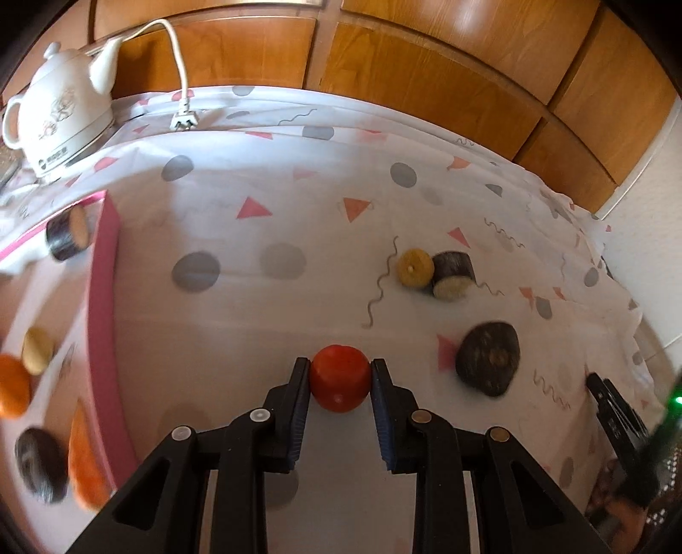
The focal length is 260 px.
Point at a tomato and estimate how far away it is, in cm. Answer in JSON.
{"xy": [339, 378], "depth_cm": 10.5}
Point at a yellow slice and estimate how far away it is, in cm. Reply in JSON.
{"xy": [415, 268], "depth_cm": 16.5}
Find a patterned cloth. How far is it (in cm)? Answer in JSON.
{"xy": [256, 298], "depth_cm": 14.3}
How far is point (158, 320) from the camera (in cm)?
11.9
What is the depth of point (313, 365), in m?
0.112
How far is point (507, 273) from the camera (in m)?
0.221
